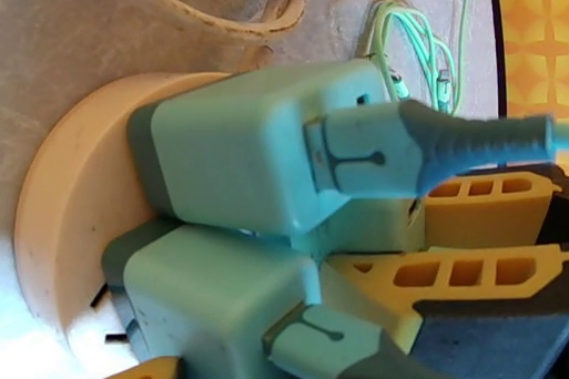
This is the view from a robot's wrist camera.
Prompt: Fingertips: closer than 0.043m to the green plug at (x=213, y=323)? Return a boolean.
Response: True

